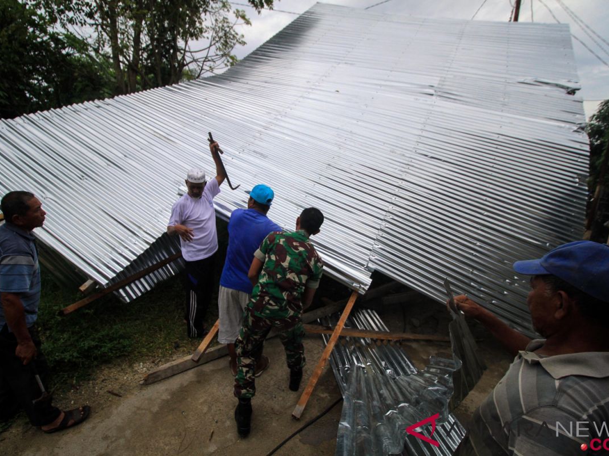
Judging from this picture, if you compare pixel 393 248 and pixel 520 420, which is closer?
pixel 520 420

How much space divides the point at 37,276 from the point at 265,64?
6.82 metres

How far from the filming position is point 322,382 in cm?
356

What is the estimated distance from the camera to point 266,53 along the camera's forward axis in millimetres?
8291

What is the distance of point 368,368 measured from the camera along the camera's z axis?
11.2 feet

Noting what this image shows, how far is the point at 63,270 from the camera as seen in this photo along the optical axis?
4.21 m

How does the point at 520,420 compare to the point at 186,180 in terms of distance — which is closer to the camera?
the point at 520,420

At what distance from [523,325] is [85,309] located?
5.00 metres

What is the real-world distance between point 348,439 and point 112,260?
9.21 ft

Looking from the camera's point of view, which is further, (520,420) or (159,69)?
(159,69)

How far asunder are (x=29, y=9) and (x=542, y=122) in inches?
525

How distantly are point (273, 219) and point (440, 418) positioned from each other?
8.13ft

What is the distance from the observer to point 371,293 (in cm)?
478

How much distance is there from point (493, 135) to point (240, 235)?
4595 millimetres

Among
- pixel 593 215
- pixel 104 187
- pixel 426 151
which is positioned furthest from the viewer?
pixel 593 215

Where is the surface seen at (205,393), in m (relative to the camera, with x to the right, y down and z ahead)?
(-0.97, 1.62, 3.30)

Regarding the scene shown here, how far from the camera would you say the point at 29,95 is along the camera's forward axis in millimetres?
10721

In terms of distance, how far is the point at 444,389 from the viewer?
9.09ft

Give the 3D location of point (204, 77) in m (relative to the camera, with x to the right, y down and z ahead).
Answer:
(-2.30, -3.44, 7.72)

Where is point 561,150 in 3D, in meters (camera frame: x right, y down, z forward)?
(3.81, -1.14, 5.13)

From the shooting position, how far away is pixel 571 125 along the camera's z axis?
5.52 m

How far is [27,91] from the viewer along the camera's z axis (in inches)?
419

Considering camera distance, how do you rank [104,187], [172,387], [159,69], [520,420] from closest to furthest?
[520,420], [172,387], [104,187], [159,69]
